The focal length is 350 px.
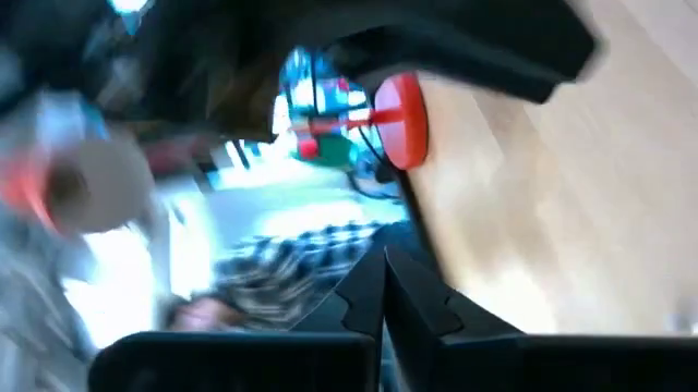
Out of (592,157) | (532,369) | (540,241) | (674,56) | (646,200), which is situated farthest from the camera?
(540,241)

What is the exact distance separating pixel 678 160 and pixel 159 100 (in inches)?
9.08

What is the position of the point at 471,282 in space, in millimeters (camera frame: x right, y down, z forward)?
(154, 107, 455)

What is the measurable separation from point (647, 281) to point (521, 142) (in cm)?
12.8

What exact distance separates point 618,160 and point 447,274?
0.361m

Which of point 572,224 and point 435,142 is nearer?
point 572,224

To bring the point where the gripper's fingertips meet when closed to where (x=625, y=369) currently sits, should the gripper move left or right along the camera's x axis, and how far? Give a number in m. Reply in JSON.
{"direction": "right", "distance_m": 0.017}

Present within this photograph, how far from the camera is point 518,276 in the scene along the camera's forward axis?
341 mm

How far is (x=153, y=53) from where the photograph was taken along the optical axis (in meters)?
0.113

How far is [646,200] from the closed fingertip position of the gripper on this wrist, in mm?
173

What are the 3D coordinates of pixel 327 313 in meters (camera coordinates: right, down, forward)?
(-0.004, 0.021, 0.064)

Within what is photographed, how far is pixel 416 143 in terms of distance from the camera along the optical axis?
1.545ft

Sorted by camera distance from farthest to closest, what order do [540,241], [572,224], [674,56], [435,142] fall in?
[435,142] → [540,241] → [572,224] → [674,56]

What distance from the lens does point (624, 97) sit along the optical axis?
189 millimetres

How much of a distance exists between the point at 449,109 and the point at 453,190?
0.102 meters

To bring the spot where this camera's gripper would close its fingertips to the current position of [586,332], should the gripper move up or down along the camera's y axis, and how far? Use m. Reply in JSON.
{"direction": "down", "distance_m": 0.083}

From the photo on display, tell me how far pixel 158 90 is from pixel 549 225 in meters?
0.277

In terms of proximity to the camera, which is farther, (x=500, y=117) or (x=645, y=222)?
(x=500, y=117)

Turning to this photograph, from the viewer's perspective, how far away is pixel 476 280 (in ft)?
1.449

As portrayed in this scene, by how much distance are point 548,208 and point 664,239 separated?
88 mm

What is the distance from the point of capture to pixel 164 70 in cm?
11.5

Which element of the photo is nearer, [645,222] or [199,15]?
[199,15]

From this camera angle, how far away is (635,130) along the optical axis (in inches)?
7.39

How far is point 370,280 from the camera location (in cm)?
7.8

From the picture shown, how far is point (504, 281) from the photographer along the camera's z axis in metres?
0.370

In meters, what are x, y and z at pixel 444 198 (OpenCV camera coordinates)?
(0.123, -0.001, 0.474)

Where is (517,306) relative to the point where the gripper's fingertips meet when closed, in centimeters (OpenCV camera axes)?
(15.7, 8.9, 24.6)
